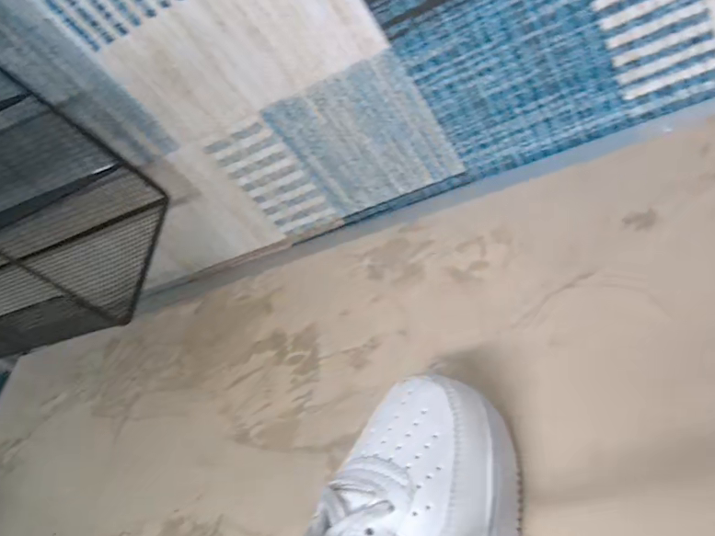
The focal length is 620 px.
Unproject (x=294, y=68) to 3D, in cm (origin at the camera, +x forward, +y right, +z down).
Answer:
(51.4, -3.8, -13.5)

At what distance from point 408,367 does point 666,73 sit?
0.270m

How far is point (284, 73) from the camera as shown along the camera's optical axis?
1.700ft

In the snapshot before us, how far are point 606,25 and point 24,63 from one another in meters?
0.438

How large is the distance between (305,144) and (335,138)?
28mm

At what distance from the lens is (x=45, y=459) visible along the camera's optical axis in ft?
2.187

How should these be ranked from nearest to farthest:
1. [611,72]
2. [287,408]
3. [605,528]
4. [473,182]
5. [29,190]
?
1. [605,528]
2. [611,72]
3. [287,408]
4. [473,182]
5. [29,190]

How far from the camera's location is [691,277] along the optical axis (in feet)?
1.080

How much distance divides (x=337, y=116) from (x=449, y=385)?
267mm

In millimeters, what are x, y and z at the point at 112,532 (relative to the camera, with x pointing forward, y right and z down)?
(536, -186, 200)

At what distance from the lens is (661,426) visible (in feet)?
0.953

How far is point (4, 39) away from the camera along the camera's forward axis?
56.4cm

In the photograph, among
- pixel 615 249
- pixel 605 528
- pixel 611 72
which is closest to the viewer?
pixel 605 528

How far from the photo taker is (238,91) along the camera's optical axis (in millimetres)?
543

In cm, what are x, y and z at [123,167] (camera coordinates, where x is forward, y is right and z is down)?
(58.4, -17.6, -6.9)

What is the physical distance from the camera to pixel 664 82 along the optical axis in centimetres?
43.2

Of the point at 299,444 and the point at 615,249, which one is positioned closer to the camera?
the point at 615,249

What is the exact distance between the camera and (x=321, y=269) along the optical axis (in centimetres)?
56.3

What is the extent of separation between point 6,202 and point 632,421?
601 mm

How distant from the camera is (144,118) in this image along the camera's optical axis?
0.586 meters

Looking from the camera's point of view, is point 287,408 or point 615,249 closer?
point 615,249

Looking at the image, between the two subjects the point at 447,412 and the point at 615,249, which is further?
the point at 615,249

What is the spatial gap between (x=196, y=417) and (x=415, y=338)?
21.3cm
